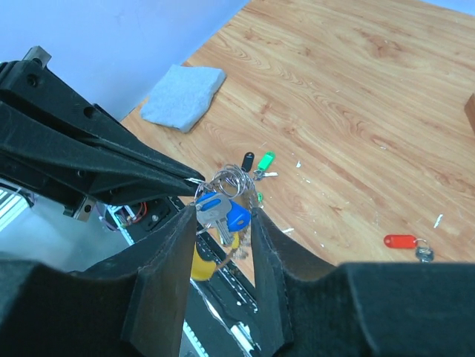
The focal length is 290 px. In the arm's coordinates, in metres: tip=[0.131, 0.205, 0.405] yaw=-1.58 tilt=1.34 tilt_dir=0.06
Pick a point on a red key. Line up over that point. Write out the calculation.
Red key: at (393, 241)
Where the gripper would land: (303, 287)
Offset right in the image ≈ 0.152 m
Offset up in the image ≈ 0.064 m
Image right, in the arm's axes = (cos(yaw), sin(yaw)) = (cos(-1.58), sin(-1.58)) = (-0.009, -1.000)
Image up, in the arm's axes = (-sin(yaw), cos(yaw)) = (1.000, -0.009)
Move = offset right × image right + offset up × image up = 0.152 × (-0.009, -1.000) + 0.064 × (1.000, -0.009) = (0.063, -0.153) m
Goal = tip + move = (0.131, 0.205) + (0.063, -0.153) = (0.194, 0.052) m
Distance to move = √(0.063² + (-0.153)²) = 0.165 m
Lined up to begin with (within 0.02 m)? 0.165 ≥ 0.02, so no
